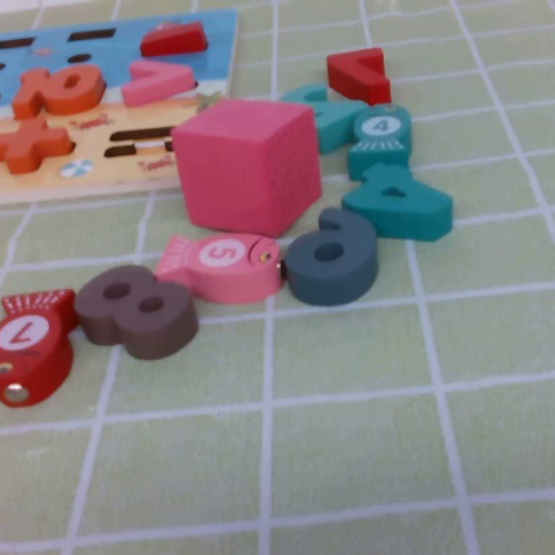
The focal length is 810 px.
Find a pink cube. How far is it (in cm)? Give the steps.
Position in the image: (246, 153)
Edge pixels: (178, 167), (318, 167)
Apparent span = 318 − 178 = 140 px
Physical span ≈ 5.2 cm
Depth = focal length × physical span ÷ apparent span = 810 × 5.2 ÷ 140 = 30.1 cm
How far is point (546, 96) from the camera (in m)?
0.362
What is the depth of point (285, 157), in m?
0.284
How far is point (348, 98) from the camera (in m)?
0.377
